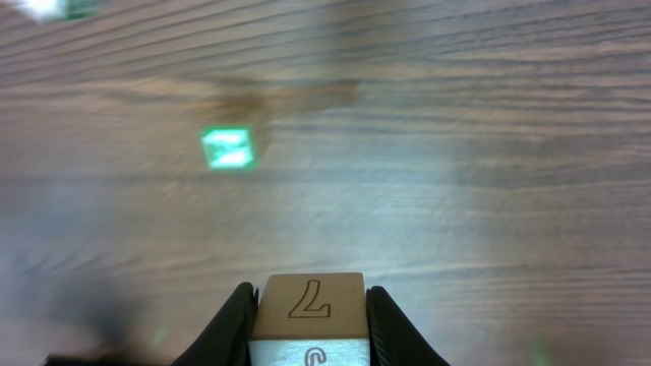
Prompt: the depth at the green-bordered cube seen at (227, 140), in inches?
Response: It's 7.7 inches away.

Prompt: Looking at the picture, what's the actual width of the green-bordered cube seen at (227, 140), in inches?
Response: Best guess: 1.2 inches.

